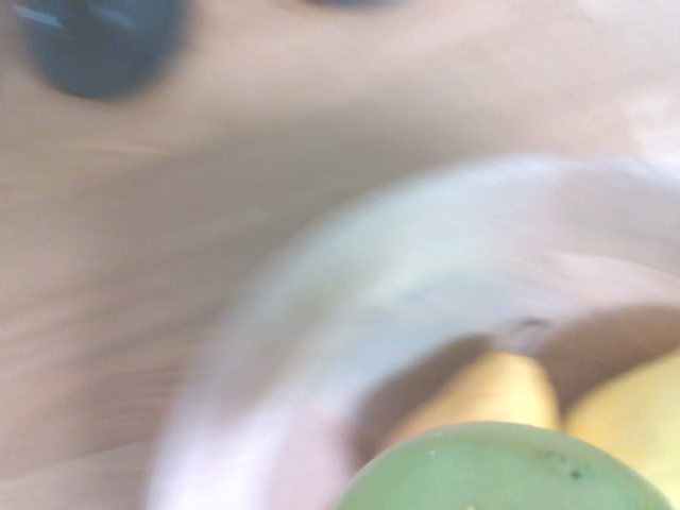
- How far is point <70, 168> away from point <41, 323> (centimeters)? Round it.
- about 9 cm
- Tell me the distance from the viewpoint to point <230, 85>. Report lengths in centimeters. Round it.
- about 34 cm
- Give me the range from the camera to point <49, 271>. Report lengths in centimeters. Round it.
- about 36 cm
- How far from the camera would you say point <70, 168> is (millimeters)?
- about 360 mm
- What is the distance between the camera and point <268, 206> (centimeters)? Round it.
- about 33 cm
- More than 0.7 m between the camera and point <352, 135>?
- no
